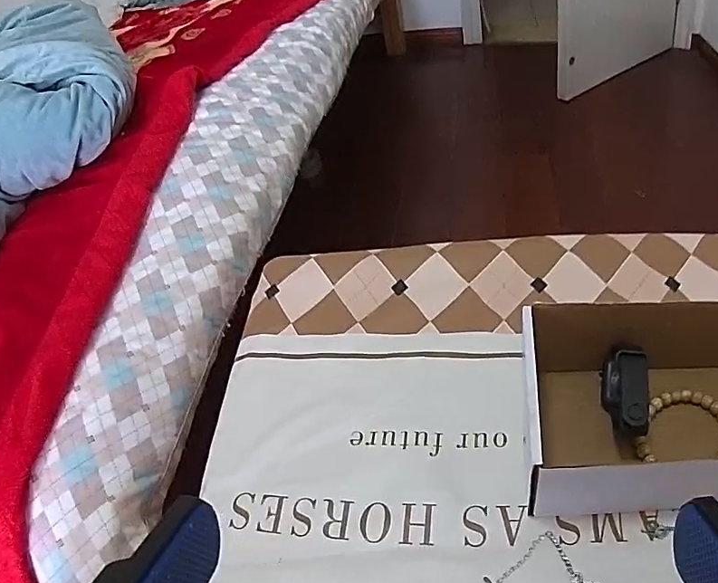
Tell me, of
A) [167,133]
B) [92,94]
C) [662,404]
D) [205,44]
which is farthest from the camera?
[205,44]

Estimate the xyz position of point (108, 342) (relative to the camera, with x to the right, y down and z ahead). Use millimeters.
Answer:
(-237, 43, 483)

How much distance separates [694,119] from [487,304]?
57.72 inches

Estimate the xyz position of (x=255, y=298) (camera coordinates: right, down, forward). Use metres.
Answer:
(-0.098, 0.006, 0.523)

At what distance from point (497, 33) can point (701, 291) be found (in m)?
2.065

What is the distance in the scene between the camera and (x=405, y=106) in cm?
173.3

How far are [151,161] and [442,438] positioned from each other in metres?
0.510

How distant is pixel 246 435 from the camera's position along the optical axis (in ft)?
1.351

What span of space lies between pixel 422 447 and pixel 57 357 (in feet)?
1.077

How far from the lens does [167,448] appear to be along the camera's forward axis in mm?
464

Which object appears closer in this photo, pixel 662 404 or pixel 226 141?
pixel 662 404

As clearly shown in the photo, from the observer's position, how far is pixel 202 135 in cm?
73.6

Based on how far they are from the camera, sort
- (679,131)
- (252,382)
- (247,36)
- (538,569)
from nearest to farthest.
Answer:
(538,569) < (252,382) < (247,36) < (679,131)

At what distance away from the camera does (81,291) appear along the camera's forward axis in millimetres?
505

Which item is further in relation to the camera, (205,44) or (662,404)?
(205,44)

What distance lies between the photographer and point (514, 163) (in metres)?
1.399

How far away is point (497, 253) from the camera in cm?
49.8

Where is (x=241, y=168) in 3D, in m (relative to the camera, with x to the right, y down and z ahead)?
(-0.155, -0.160, 0.703)

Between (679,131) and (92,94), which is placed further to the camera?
(679,131)

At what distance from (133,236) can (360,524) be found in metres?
0.407

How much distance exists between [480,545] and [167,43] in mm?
1324

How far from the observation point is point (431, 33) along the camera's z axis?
2076 millimetres

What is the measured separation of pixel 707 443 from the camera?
0.322 meters
